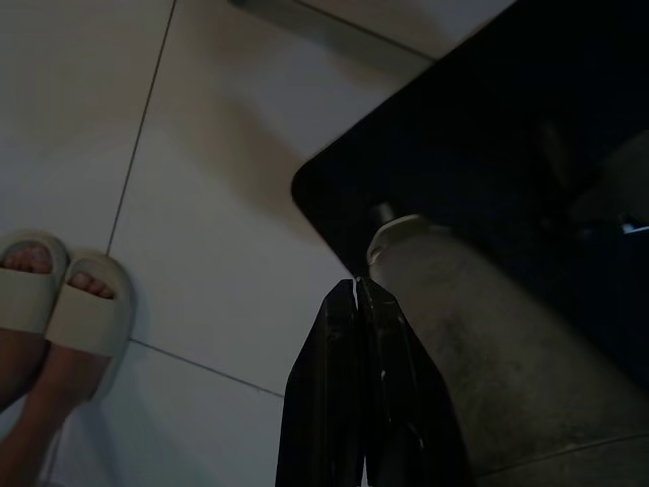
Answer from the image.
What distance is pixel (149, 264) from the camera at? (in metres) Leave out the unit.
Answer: 0.572
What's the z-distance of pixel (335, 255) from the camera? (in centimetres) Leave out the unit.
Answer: 58.4
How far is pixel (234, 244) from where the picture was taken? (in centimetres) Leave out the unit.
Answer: 57.0
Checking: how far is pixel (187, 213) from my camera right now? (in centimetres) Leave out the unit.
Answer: 56.0
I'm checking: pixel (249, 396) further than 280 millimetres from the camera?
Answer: yes
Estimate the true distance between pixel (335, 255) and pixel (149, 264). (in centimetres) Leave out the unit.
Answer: 26.3
